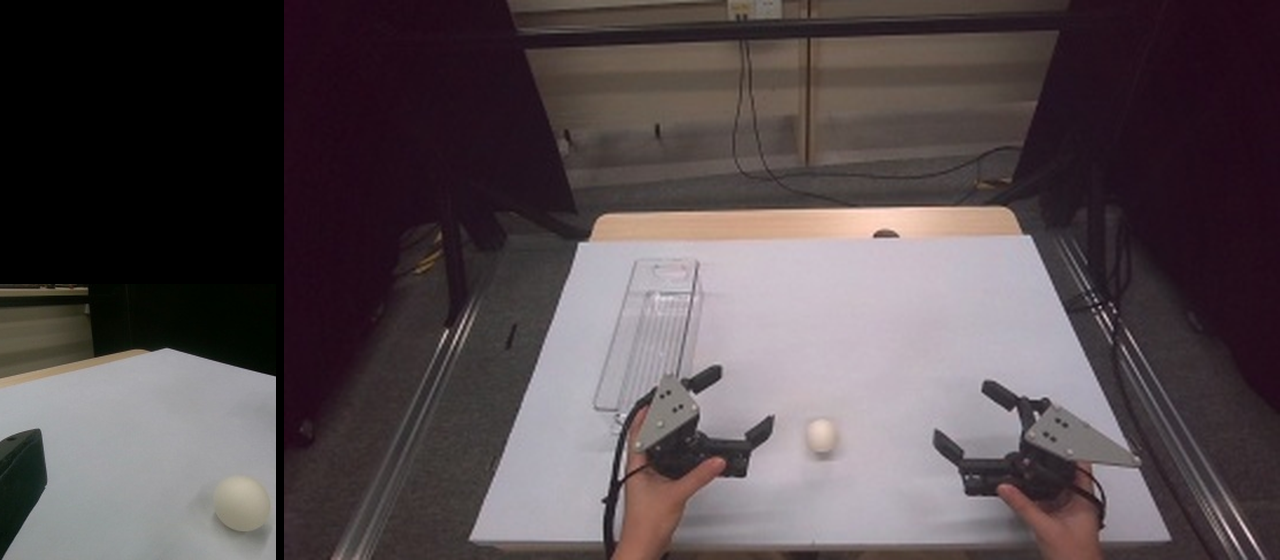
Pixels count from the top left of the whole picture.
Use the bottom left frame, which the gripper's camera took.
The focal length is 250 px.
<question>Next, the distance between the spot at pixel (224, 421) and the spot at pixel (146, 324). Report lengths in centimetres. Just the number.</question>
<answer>109.3</answer>
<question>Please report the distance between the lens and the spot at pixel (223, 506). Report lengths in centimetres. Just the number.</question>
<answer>18.3</answer>
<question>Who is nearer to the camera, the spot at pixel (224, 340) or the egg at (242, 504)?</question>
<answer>egg at (242, 504)</answer>
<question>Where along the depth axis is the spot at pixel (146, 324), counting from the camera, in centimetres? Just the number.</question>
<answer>130.4</answer>
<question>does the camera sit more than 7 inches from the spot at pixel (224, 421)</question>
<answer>yes</answer>
